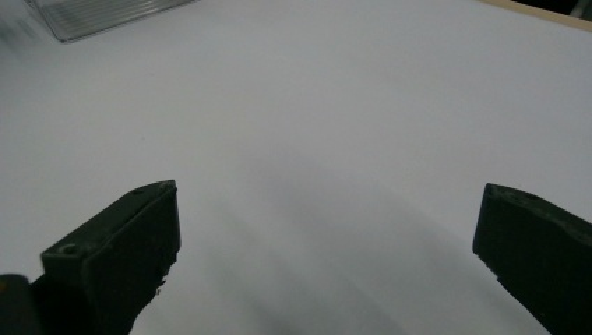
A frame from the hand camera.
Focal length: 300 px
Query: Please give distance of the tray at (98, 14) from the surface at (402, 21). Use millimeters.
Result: Roughly 306 millimeters in a straight line.
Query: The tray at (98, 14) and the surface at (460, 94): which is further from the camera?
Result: The tray at (98, 14) is the farther one.
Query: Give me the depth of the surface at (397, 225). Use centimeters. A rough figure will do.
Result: 15 centimeters or so.
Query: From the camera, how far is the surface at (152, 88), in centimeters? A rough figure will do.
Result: Looks like 23 centimeters.
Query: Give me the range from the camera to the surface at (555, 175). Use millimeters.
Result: Around 170 millimeters.
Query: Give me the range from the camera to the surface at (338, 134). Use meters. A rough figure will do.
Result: 0.19 meters or so.
